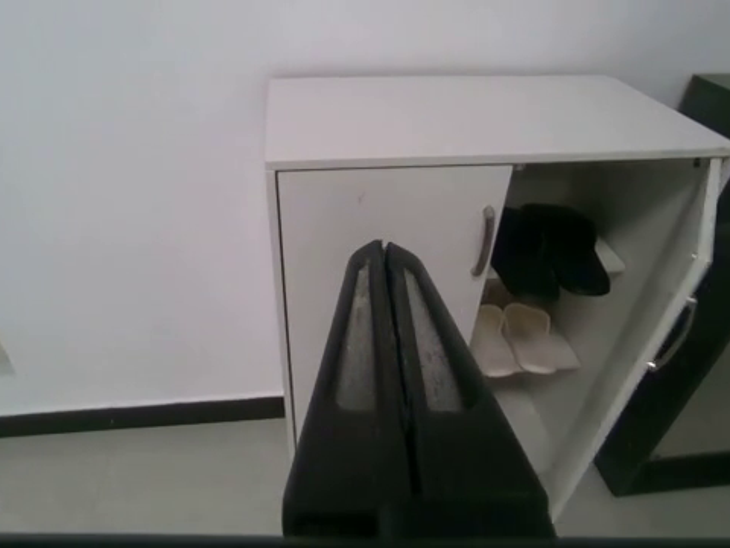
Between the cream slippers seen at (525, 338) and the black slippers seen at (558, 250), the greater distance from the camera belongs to the cream slippers.
